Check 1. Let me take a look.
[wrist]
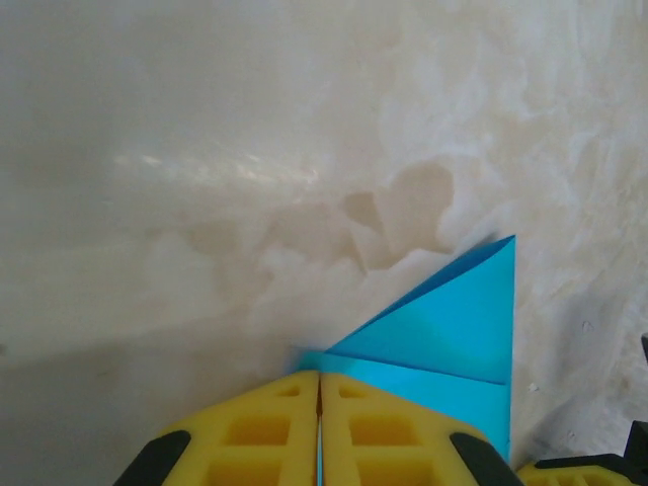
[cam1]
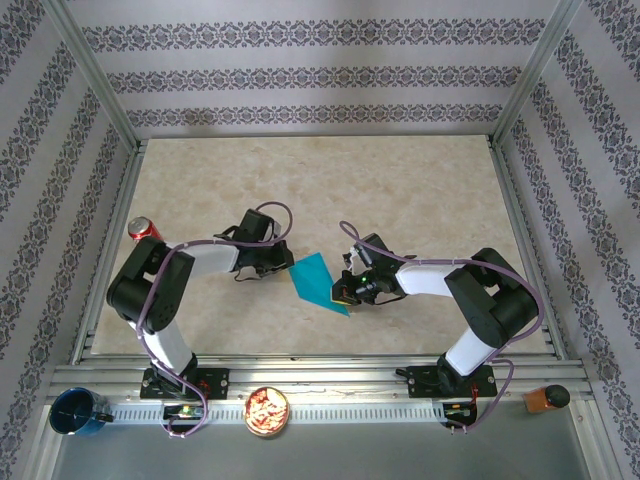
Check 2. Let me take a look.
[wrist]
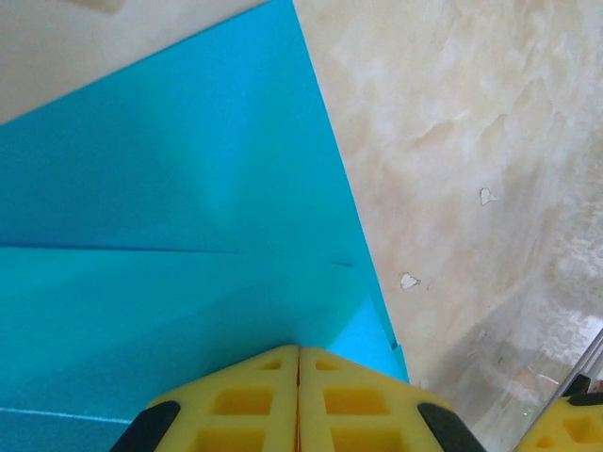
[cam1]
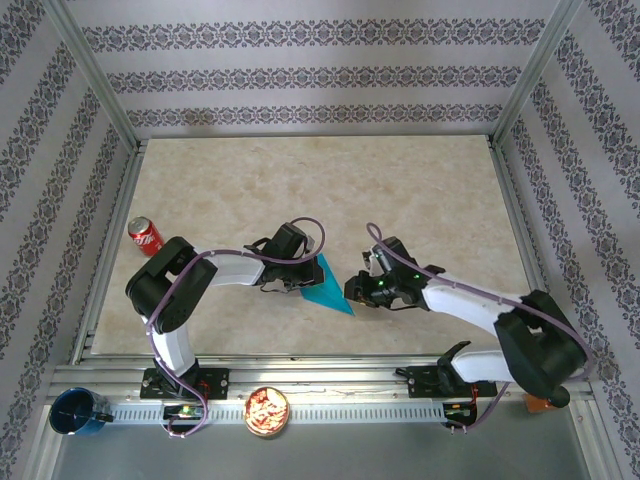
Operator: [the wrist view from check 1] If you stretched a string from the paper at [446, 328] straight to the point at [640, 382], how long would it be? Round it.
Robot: Roughly 0.28 metres.
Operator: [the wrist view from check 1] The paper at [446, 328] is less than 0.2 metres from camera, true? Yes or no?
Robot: Yes
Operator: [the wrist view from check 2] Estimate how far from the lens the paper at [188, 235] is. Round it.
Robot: 0.07 metres.
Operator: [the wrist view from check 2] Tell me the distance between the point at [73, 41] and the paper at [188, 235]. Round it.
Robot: About 0.03 metres apart.
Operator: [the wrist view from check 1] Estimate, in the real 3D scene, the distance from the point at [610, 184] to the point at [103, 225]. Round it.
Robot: Approximately 0.21 metres.
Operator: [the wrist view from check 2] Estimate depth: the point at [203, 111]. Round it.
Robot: The camera is 0.06 metres from the point at [203, 111].
